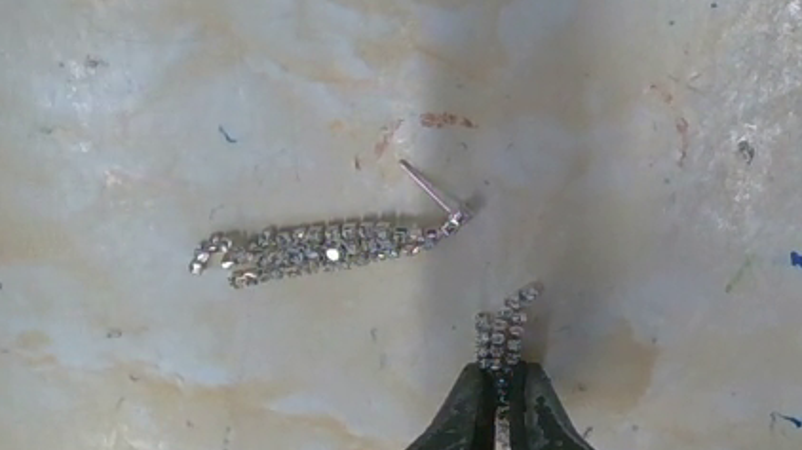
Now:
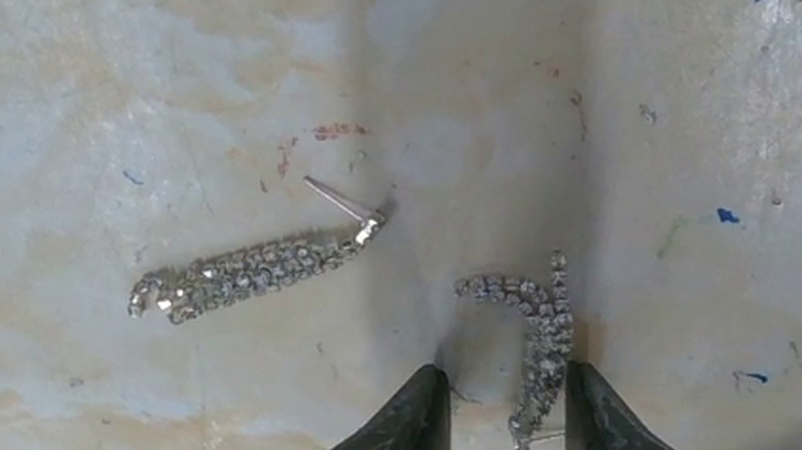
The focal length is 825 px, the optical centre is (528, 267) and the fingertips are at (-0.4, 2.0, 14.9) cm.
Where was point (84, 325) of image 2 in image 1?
[138, 276]
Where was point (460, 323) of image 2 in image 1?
[517, 328]
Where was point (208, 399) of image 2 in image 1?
[245, 369]
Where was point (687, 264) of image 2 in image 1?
[750, 301]
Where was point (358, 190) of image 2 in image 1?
[450, 182]
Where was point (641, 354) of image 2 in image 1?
[688, 383]
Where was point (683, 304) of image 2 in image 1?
[738, 340]
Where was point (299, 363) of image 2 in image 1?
[348, 346]
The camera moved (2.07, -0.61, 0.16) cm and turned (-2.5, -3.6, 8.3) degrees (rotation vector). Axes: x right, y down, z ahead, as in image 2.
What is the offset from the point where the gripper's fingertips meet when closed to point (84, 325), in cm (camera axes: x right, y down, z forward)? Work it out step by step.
Match in image 1: (138, 276)
Lens distortion: small
With the camera's turn undone = (138, 276) rotated by (2.5, 3.6, -8.3) degrees = (202, 291)
Shift in x = 202 − 84 = 118 px
Pixels from centre = 202 − 528 = -326 px
Depth = (focal length × move right − pixels from centre × move ahead) / shift = (825 × 2.07 − (-326) × 0.16) / 118 = (1707.75 − (-52.16)) / 118 = 1759.91 / 118 = 14.9 cm
Right of the camera = (x − centre x) × depth / focal length = (84 − 528) × 14.9 / 825 = -8.0 cm
Down from the camera = (y − centre y) × depth / focal length = (325 − 267) × 14.9 / 825 = 1.0 cm
From the fingertips = (right, down, depth) − fingertips = (-8.0, 1.0, 14.9) − (-0.4, 2.0, 14.9) = (-7.6, -1.0, 0.0) cm
Would the fingertips close on that exact spot? no
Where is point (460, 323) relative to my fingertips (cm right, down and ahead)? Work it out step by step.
Match in image 1: (517, 328)
Lens distortion: small
With the camera's turn undone = (517, 328) rotated by (2.5, 3.6, -8.3) degrees = (575, 289)
Shift in x = 575 − 460 = 115 px
Pixels from centre = 575 − 528 = 47 px
Depth = (focal length × move right − pixels from centre × move ahead) / shift = (825 × 2.07 − 47 × 0.16) / 115 = (1707.75 − 7.52) / 115 = 1700.23 / 115 = 14.8 cm
Right of the camera = (x − centre x) × depth / focal length = (460 − 528) × 14.8 / 825 = -1.2 cm
Down from the camera = (y − centre y) × depth / focal length = (323 − 267) × 14.8 / 825 = 1.0 cm
From the fingertips = (right, down, depth) − fingertips = (-1.2, 1.0, 14.8) − (-0.4, 2.0, 14.9) = (-0.8, -1.0, -0.1) cm
Would the fingertips close on that exact spot? maybe
